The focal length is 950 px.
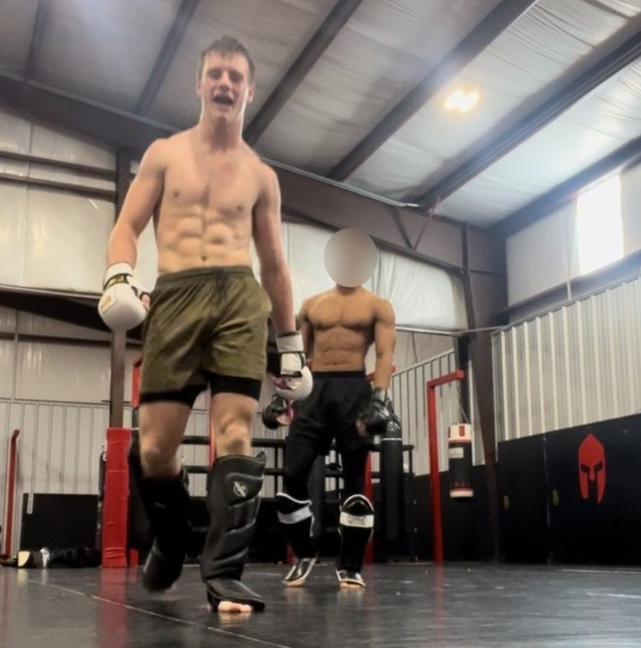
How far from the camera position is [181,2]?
638 cm

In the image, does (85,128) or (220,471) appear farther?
(85,128)

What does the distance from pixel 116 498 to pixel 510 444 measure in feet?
9.34

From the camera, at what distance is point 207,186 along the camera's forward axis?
2.11 meters

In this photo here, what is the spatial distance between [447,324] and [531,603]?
648 centimetres

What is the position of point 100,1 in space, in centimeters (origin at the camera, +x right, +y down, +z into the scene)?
(-151, -222, 656)

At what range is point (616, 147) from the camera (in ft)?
23.9

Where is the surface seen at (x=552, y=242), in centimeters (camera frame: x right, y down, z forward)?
(200, -70, 822)

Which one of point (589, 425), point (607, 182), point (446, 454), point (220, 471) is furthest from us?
point (446, 454)

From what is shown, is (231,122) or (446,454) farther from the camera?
(446,454)

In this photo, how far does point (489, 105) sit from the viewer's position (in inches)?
272

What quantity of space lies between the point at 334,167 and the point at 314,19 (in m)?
2.15

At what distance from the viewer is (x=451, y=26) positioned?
6.15 meters

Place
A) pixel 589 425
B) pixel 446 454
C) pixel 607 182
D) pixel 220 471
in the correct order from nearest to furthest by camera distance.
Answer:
pixel 220 471, pixel 589 425, pixel 607 182, pixel 446 454

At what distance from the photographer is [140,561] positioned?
6926 millimetres

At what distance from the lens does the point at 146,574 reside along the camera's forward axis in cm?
238

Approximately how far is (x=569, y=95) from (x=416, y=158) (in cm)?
163

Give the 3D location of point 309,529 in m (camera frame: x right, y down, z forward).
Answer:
(-0.04, 0.70, 3.24)

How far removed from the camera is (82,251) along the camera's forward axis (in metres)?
7.88

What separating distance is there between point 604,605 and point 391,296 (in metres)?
6.34

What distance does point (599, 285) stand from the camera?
7480mm

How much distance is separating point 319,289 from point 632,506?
3.65m

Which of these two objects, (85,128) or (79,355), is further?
(79,355)
